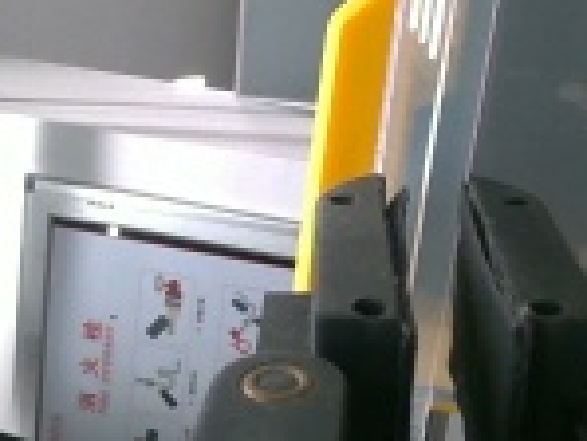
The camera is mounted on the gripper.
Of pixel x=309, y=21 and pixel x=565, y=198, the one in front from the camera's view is pixel x=565, y=198.
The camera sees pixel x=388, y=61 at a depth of 0.5 feet.
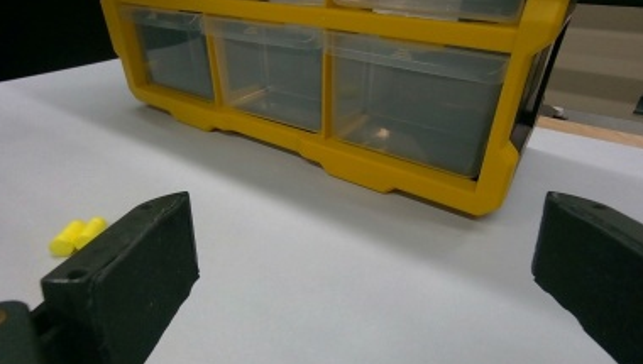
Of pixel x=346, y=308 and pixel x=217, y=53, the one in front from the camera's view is pixel x=346, y=308.
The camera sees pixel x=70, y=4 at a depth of 4.0 feet.
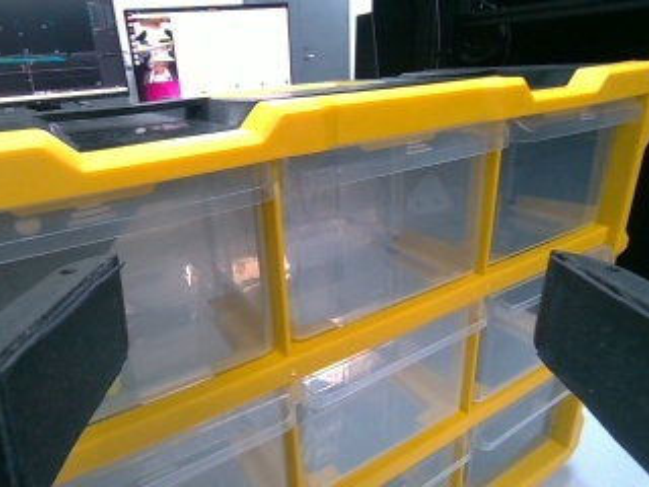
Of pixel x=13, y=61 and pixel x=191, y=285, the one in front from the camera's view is pixel x=191, y=285.
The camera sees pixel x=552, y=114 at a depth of 0.7 feet.
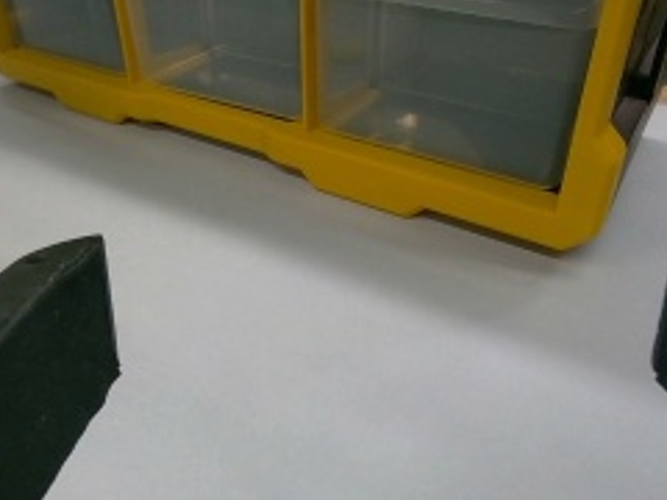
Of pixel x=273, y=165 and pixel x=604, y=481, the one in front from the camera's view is pixel x=604, y=481.
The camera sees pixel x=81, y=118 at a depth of 1.2 feet.
